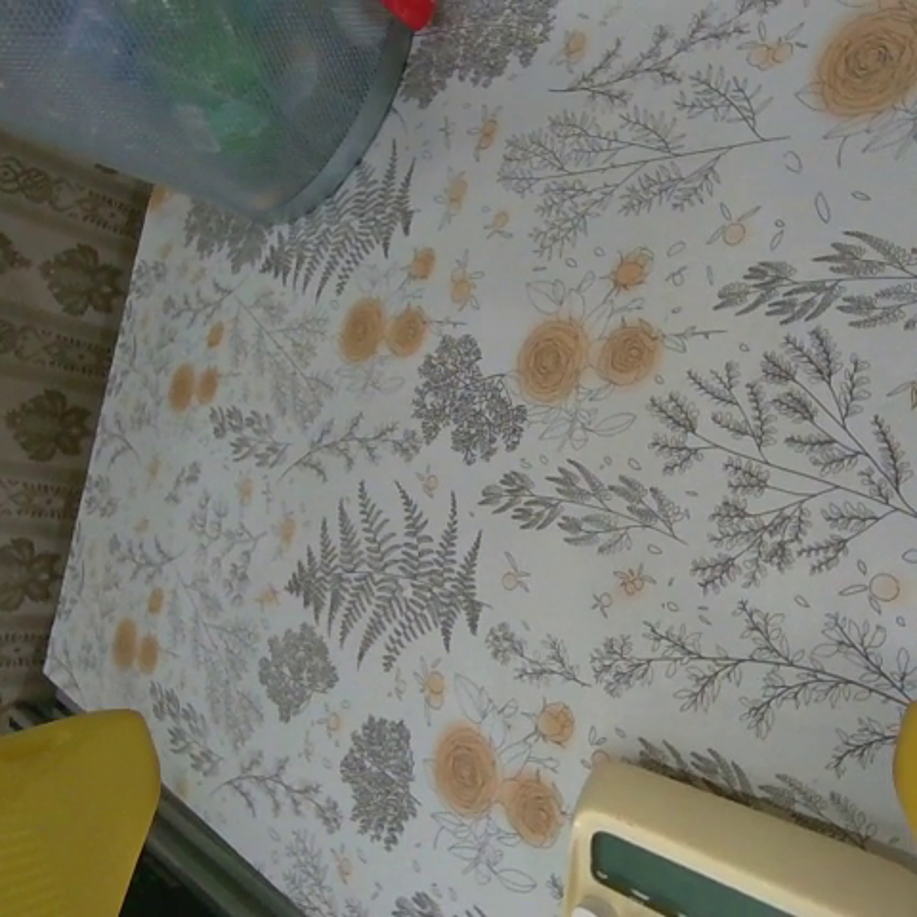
the bin @ (188, 96) approach depth from the gripper tips (centimetres) ... 37
lateral correction for the bin @ (188, 96) ... left
Image vertical correction to aim the jaws at the bin @ (188, 96) ... up
